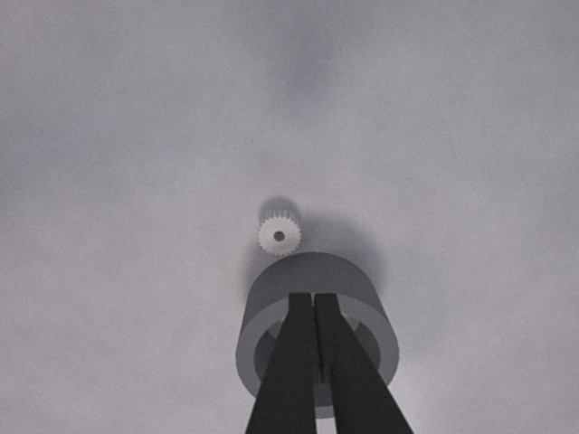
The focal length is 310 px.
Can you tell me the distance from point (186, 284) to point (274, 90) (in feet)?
0.474

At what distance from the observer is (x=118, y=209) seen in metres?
0.203

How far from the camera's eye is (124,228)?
0.207 meters

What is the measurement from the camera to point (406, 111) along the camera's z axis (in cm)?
18.0

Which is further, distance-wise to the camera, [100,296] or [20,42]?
[100,296]

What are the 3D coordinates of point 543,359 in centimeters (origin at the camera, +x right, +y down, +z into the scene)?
(20.2, 11.3, 24.6)

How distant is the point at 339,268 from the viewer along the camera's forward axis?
19.7cm

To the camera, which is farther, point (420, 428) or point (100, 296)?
point (420, 428)

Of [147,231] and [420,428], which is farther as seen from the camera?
[420,428]

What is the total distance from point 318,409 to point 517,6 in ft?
0.844

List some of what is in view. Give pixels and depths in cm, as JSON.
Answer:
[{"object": "gear", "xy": [279, 240], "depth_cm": 19.7}]

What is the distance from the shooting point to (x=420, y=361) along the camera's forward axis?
0.811 feet

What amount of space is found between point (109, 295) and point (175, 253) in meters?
0.063

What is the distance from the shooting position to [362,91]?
177 mm

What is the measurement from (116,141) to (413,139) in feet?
0.589

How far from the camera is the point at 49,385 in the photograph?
0.258 metres

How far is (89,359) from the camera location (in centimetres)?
24.8

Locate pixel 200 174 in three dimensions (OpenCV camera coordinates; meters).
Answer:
(-0.056, -0.027, 0.194)
